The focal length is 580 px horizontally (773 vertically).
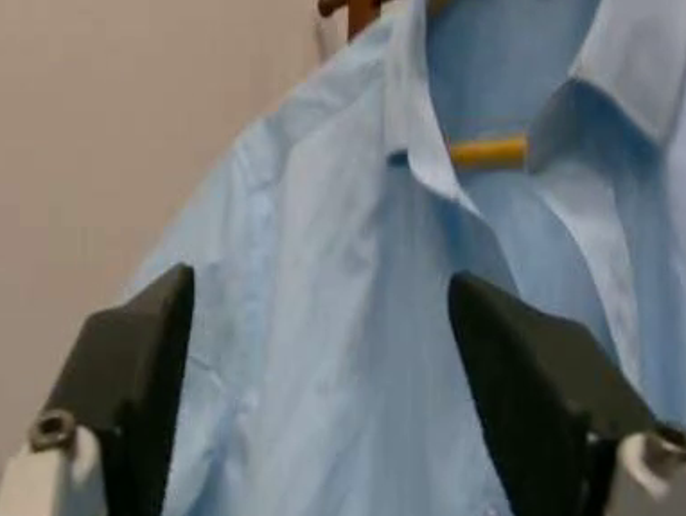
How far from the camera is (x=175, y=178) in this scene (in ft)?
2.047

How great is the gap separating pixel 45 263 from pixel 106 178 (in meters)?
0.093

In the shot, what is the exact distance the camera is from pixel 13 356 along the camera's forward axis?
46.7cm

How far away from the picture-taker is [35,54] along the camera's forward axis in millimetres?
517

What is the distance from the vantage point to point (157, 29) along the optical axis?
62.9cm

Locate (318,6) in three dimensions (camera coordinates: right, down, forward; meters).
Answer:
(-0.036, -0.259, 0.827)

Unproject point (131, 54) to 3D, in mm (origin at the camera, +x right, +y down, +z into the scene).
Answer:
(-222, -159, 600)

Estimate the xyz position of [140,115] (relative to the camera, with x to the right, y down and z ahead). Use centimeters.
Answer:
(-21.2, -11.1, 59.9)

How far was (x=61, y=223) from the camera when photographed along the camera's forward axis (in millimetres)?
518

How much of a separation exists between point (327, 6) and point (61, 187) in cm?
44.0

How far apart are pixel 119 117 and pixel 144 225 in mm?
85

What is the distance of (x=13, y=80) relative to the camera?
0.497 meters

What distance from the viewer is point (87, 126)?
1.802 feet

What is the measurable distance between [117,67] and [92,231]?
13.4 centimetres

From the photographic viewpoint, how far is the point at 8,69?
49.4cm

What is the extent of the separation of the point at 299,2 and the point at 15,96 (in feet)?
1.360

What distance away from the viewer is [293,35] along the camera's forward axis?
796 mm
